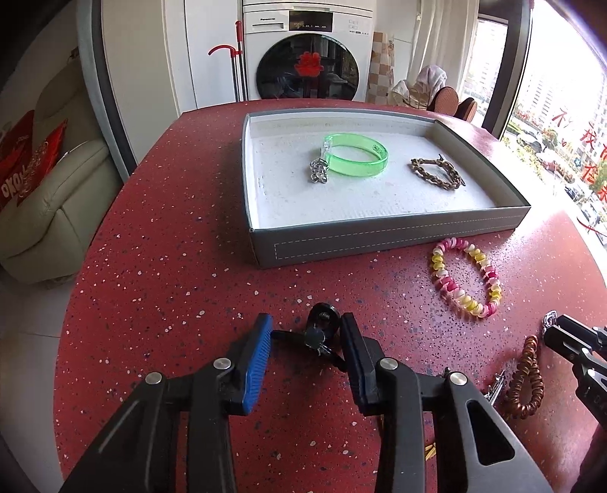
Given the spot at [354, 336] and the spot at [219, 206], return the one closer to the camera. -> the spot at [354, 336]
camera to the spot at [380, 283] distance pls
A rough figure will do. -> approx. 148 mm
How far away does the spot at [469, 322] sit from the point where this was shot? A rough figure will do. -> approx. 129 mm
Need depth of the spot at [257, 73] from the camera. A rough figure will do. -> approx. 809 mm
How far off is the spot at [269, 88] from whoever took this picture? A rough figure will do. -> approx. 882 mm
